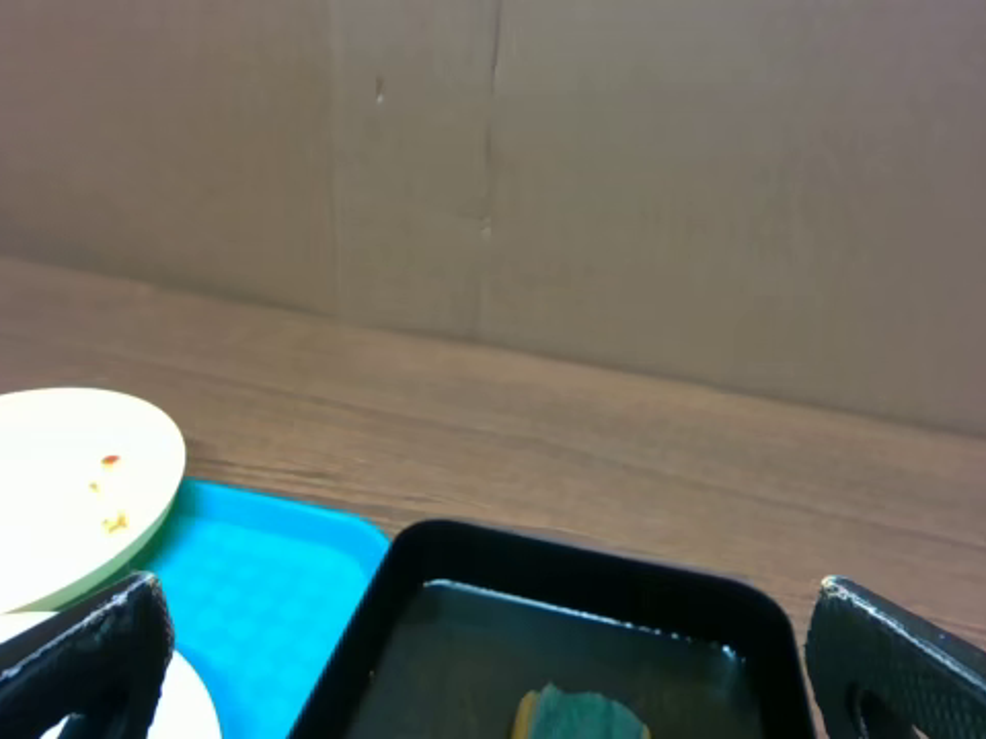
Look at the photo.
What's the distance from the claw tips to the black tray seen at <498, 614>?
25.6 cm.
What's the distance from the claw tips to the plate seen at <5, 499>?
39.5 cm.
